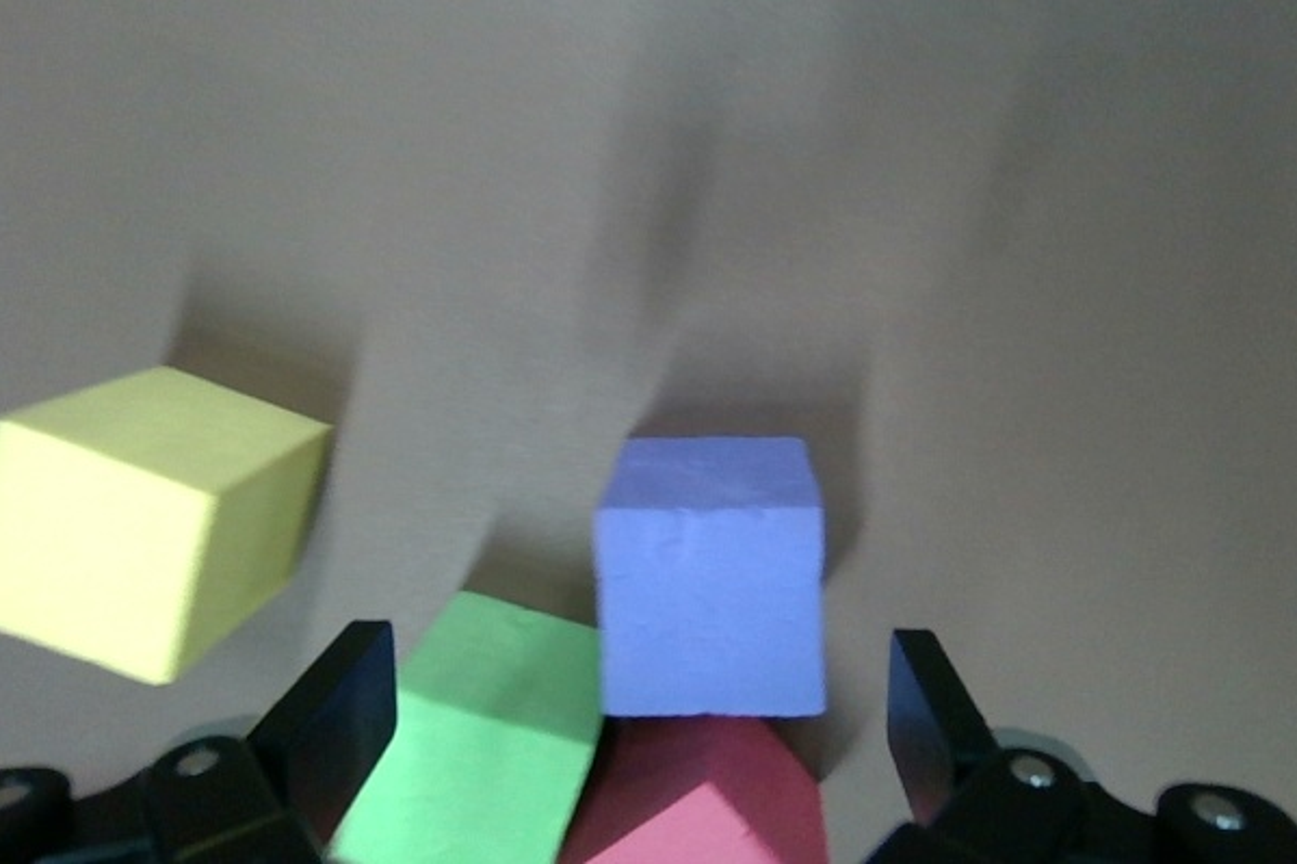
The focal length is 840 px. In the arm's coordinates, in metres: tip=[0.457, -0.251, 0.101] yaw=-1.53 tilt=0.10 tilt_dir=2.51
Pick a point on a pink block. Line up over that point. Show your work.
Pink block: at (691, 789)
Going straight down, the gripper lands at: (668, 559)
Offset right in the image ≈ 0.004 m
Offset up in the image ≈ -0.069 m
Image right, in the arm's axes = (cos(yaw), sin(yaw)) = (cos(-1.53), sin(-1.53)) = (0.041, -0.999)
Image up, in the arm's axes = (-sin(yaw), cos(yaw)) = (0.999, 0.041)
Move = offset right * image right + offset up * image up = 0.004 * (0.041, -0.999) + (-0.069) * (0.999, 0.041) = (-0.069, -0.007) m
Goal = tip + move = (0.457, -0.251) + (-0.069, -0.007) = (0.388, -0.258) m
Distance to move = sqrt((-0.069)^2 + (-0.007)^2) = 0.069 m
Lined up before the move (within 0.02 m)? 0.069 >= 0.02, so no
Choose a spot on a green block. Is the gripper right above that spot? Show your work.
Green block: at (479, 776)
Going straight down, the gripper lands at: (668, 559)
Offset right in the image ≈ -0.054 m
Offset up in the image ≈ -0.064 m
Image right, in the arm's axes = (cos(yaw), sin(yaw)) = (cos(-1.53), sin(-1.53)) = (0.041, -0.999)
Image up, in the arm's axes = (-sin(yaw), cos(yaw)) = (0.999, 0.041)
Move = offset right * image right + offset up * image up = -0.054 * (0.041, -0.999) + (-0.064) * (0.999, 0.041) = (-0.066, 0.051) m
Goal = tip + move = (0.457, -0.251) + (-0.066, 0.051) = (0.391, -0.200) m
Distance to move = sqrt((-0.066)^2 + 0.051^2) = 0.083 m
Lined up (within 0.02 m)? 0.083 >= 0.02, so no
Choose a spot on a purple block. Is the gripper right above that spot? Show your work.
Purple block: at (711, 522)
Going straight down, the gripper lands at: (668, 559)
Offset right in the image ≈ 0.011 m
Offset up in the image ≈ 0.010 m
Image right, in the arm's axes = (cos(yaw), sin(yaw)) = (cos(-1.53), sin(-1.53)) = (0.041, -0.999)
Image up, in the arm's axes = (-sin(yaw), cos(yaw)) = (0.999, 0.041)
Move = offset right * image right + offset up * image up = 0.011 * (0.041, -0.999) + 0.010 * (0.999, 0.041) = (0.010, -0.011) m
Goal = tip + move = (0.457, -0.251) + (0.010, -0.011) = (0.467, -0.262) m
Distance to move = sqrt(0.010^2 + (-0.011)^2) = 0.015 m
Lined up (within 0.02 m)? 0.015 < 0.02, so yes
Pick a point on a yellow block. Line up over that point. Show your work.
Yellow block: at (156, 486)
Going straight down, the gripper lands at: (668, 559)
Offset right in the image ≈ -0.131 m
Offset up in the image ≈ 0.022 m
Image right, in the arm's axes = (cos(yaw), sin(yaw)) = (cos(-1.53), sin(-1.53)) = (0.041, -0.999)
Image up, in the arm's axes = (-sin(yaw), cos(yaw)) = (0.999, 0.041)
Move = offset right * image right + offset up * image up = -0.131 * (0.041, -0.999) + 0.022 * (0.999, 0.041) = (0.017, 0.132) m
Goal = tip + move = (0.457, -0.251) + (0.017, 0.132) = (0.474, -0.119) m
Distance to move = sqrt(0.017^2 + 0.132^2) = 0.133 m
Lined up before the move (within 0.02 m)? 0.133 >= 0.02, so no
